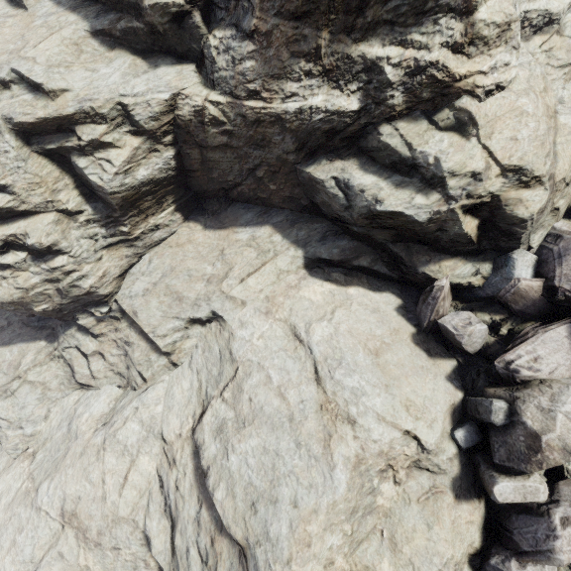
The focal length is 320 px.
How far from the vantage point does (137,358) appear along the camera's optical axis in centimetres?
650

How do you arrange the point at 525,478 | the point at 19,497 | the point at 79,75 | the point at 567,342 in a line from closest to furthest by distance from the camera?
the point at 525,478
the point at 567,342
the point at 79,75
the point at 19,497

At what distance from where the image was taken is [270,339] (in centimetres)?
528

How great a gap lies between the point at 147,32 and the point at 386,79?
3357mm

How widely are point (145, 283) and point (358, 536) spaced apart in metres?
5.32

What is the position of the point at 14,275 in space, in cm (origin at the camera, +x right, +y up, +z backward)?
(-475, 19, -576)

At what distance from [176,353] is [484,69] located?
21.2 ft

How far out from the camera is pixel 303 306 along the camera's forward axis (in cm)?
545

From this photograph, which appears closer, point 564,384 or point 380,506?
point 564,384

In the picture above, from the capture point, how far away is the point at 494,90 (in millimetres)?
3671

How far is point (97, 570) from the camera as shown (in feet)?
18.9

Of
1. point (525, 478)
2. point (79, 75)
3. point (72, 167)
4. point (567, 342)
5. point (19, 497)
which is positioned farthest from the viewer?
point (19, 497)

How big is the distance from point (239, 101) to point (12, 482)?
343 inches

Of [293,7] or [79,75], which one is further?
[79,75]

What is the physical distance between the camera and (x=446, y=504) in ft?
12.7

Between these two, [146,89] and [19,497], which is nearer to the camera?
[146,89]

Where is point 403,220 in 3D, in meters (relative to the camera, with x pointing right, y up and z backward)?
(1.66, 0.91, -4.34)

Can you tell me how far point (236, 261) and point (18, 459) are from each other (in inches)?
260

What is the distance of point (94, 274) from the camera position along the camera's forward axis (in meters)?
5.89

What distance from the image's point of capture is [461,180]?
3.78 meters

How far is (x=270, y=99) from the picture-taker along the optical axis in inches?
163

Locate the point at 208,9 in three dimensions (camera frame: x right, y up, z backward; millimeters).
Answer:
(-1026, 3707, -4190)

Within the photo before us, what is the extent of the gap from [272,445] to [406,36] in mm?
5362
